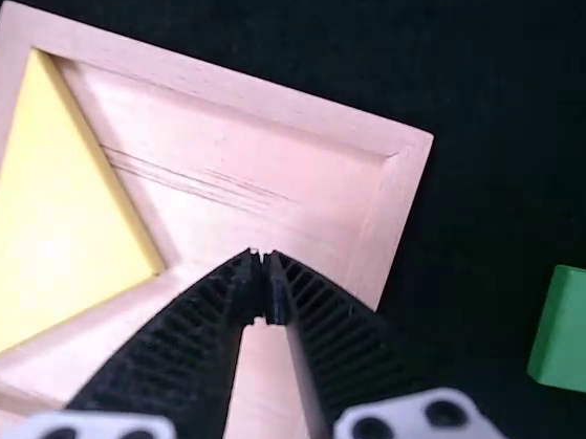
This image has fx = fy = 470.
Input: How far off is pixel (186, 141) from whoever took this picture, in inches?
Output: 5.4 in
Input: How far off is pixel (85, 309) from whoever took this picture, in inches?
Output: 5.5 in
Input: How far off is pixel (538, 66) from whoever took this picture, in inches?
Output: 5.4 in
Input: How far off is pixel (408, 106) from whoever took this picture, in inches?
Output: 5.5 in
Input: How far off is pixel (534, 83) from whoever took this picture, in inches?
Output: 5.5 in
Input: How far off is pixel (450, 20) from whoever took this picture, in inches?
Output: 5.4 in
